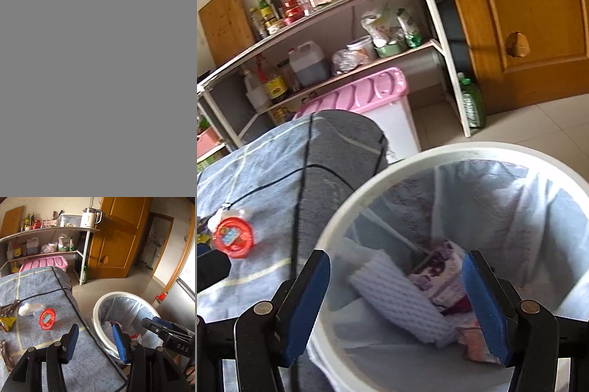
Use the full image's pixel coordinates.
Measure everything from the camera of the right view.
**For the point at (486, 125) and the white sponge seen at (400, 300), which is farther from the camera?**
The point at (486, 125).

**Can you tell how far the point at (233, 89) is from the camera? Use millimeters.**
Roughly 1105 millimeters.

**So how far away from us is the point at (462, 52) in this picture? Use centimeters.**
Roughly 104.1 centimeters.

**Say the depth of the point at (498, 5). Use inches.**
Roughly 31.9 inches.

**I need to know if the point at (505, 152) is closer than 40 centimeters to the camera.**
Yep.

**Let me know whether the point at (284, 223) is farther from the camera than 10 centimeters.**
Yep.

